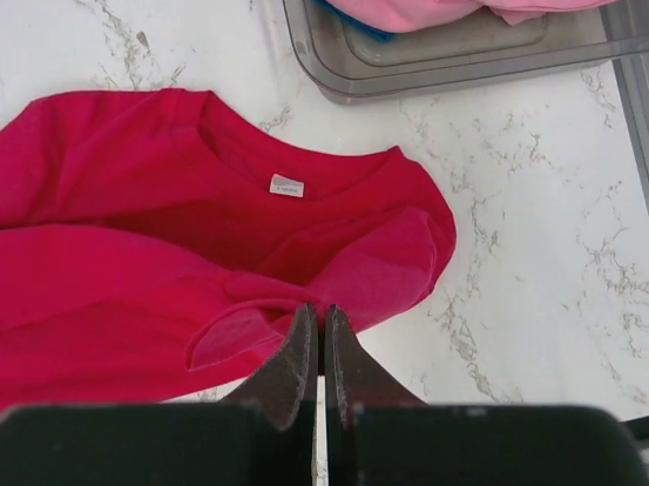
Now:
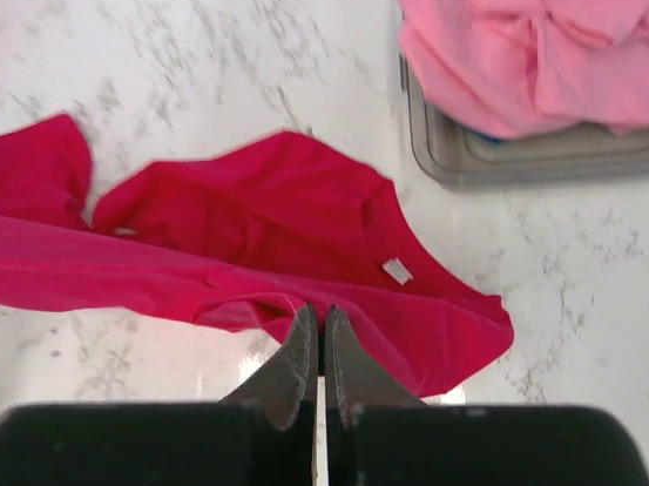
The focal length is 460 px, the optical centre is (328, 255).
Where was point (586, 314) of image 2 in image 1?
[499, 230]
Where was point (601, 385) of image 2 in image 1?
[520, 303]
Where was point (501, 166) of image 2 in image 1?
[392, 69]
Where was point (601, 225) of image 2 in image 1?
[503, 131]
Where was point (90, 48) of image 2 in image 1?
out of view
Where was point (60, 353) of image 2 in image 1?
out of view
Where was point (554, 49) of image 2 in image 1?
out of view
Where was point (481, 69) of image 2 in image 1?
out of view
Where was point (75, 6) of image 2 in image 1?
out of view
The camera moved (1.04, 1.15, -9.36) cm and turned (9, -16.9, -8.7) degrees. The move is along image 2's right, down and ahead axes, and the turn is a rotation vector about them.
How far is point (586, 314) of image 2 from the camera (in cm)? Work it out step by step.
Match in image 1: (499, 230)
Lens distortion: small
Without the rotation = (499, 230) rotated by (-9, 16.9, 8.7) degrees = (677, 348)
Disparity in x = 677 - 586 = 91 px
Pixels from centre = 677 - 328 = 349 px
Depth = (focal length · move right - pixels from centre · move ahead) / disparity = (460 · 1.04 - 349 · (-9.36)) / 91 = (478.4 - (-3266.64)) / 91 = 3745.04 / 91 = 41.2 cm
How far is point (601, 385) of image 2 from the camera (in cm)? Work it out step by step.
Match in image 1: (520, 303)
Lens distortion: small
Without the rotation = (520, 303) rotated by (-9, 16.9, 8.7) degrees = (701, 443)
Disparity in x = 701 - 601 = 100 px
Pixels from centre = 701 - 328 = 373 px
Depth = (focal length · move right - pixels from centre · move ahead) / disparity = (460 · 1.04 - 373 · (-9.36)) / 100 = (478.4 - (-3491.28)) / 100 = 3969.68 / 100 = 39.7 cm
